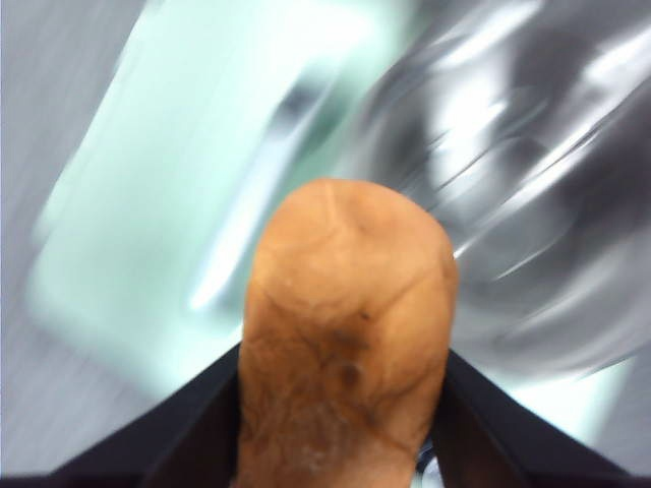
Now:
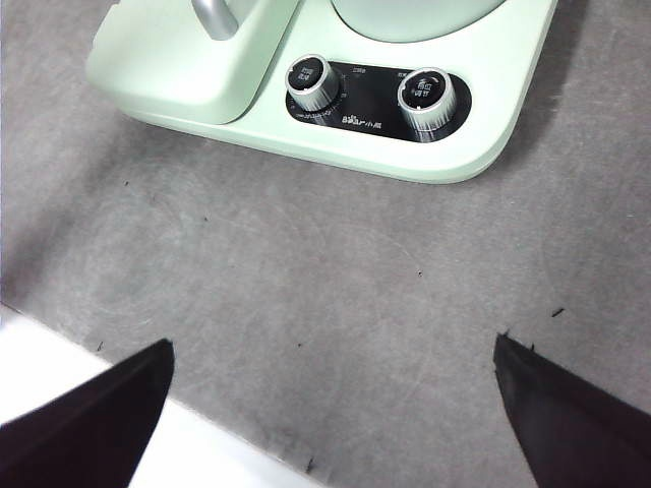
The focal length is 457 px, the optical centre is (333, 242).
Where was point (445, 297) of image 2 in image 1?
out of view
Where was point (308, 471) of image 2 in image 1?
out of view
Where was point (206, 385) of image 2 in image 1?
out of view
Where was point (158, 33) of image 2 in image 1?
[137, 265]
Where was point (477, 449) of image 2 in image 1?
out of view
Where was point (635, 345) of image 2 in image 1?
out of view
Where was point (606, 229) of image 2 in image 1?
out of view
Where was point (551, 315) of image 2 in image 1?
out of view
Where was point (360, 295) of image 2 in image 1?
out of view
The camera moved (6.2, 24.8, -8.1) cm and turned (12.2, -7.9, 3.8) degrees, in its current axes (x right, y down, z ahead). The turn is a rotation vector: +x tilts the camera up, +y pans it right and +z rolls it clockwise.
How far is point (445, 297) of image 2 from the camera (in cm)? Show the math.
Match in image 1: out of view, so can't triangulate
Depth by eye ≈ 30.7 cm
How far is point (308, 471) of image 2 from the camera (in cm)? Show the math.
Match in image 1: out of view, so can't triangulate
Depth by eye ≈ 30.4 cm
